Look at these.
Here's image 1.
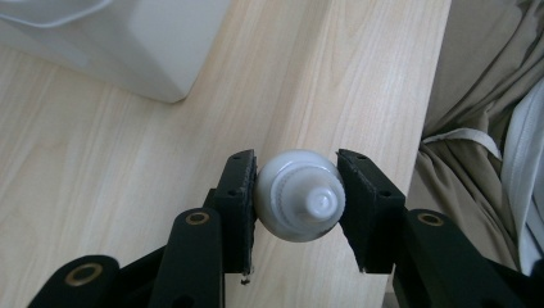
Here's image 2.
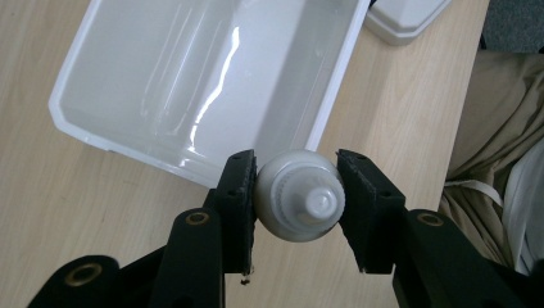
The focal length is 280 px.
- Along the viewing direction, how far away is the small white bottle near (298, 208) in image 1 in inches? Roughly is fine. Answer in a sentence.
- The small white bottle near (298, 208) in image 1 is at a depth of 3 in.
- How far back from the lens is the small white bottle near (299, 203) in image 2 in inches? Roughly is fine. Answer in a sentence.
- Judging by eye, the small white bottle near (299, 203) in image 2 is 3 in from the camera.
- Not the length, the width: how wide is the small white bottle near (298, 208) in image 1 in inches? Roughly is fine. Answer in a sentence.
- The small white bottle near (298, 208) in image 1 has a width of 1 in.
